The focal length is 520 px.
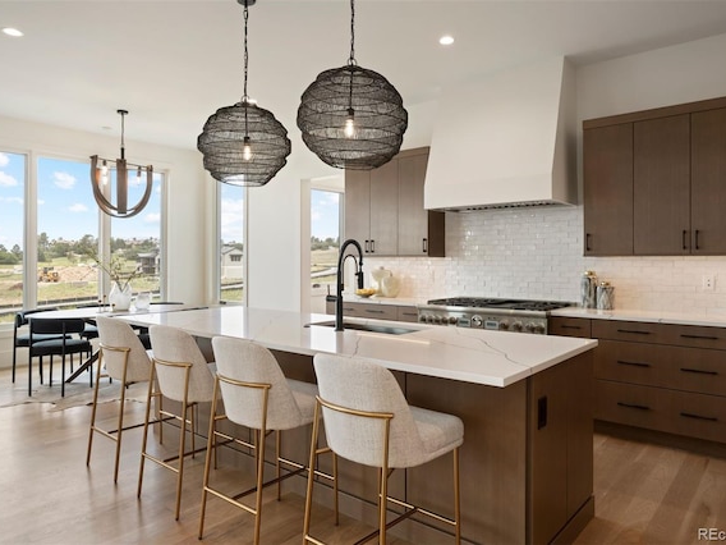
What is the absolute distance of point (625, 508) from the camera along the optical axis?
2736 millimetres

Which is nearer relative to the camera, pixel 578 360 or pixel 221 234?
pixel 578 360

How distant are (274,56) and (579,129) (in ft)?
8.87

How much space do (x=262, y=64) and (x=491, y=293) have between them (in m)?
3.00

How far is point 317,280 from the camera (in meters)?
7.76

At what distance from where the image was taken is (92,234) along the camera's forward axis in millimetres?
7115

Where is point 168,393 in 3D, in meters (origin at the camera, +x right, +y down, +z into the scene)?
(-1.06, 0.66, 2.87)

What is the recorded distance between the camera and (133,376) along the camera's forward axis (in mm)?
3230

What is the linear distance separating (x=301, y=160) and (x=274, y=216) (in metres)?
0.91

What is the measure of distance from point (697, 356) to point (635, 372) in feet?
1.36

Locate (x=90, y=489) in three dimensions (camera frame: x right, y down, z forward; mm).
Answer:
(-1549, 1231, 3002)

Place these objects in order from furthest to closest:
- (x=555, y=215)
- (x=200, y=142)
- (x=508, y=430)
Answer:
(x=555, y=215), (x=200, y=142), (x=508, y=430)

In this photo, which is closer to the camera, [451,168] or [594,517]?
[594,517]

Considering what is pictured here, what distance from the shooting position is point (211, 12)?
357cm

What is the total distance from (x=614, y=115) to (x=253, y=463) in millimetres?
3772

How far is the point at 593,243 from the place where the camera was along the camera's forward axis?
167 inches

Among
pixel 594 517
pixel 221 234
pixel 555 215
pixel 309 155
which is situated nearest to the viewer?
pixel 594 517

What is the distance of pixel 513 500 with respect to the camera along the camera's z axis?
2130 millimetres

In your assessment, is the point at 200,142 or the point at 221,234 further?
the point at 221,234

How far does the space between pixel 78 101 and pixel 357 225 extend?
3235 millimetres

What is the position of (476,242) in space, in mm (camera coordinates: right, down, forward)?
(1147, -305, 5290)

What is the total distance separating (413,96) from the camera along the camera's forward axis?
5.37 metres

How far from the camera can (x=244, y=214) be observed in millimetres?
7836
